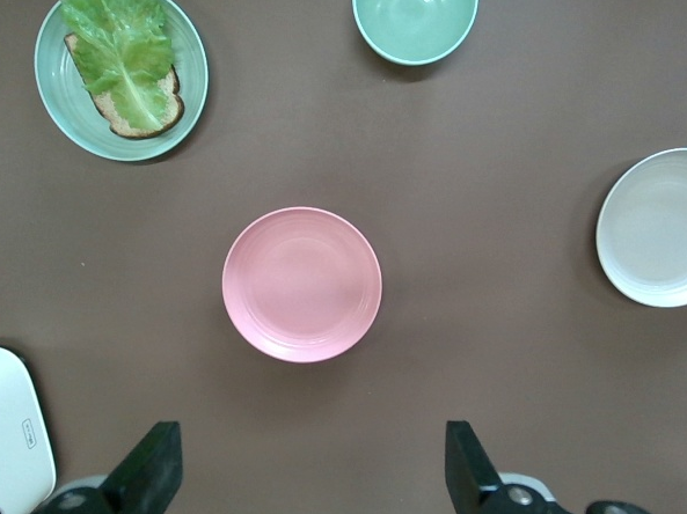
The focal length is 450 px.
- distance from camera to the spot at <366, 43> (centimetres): 53.7
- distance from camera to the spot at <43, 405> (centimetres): 60.9
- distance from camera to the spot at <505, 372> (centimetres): 60.3
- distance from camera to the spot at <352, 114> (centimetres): 55.0
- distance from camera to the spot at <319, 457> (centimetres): 62.2
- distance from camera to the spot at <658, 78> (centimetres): 54.4
